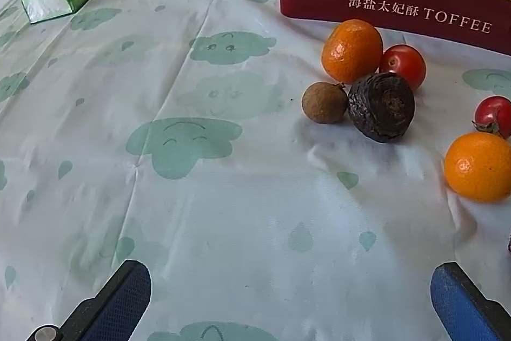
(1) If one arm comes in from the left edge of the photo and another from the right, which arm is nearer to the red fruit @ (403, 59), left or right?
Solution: Right.
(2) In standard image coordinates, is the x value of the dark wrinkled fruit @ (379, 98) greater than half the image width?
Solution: Yes.
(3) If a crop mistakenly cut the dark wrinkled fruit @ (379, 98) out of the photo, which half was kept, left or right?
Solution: Left.
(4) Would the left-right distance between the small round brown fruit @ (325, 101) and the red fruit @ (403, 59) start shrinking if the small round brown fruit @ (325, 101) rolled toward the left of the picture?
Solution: No.
